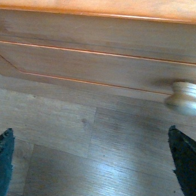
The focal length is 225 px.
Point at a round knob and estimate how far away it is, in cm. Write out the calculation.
Position in the image: (185, 97)
Edge pixels: (182, 114), (191, 83)
Span in the image = √((191 − 182)² + (114 − 83)²) = 32 px
True span ≈ 2.1 cm
Depth = focal length × true span / span in the image = 225 × 2.1 / 32 = 14.8 cm
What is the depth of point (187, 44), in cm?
10.7
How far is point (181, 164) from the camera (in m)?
0.089
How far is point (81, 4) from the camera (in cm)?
10.4
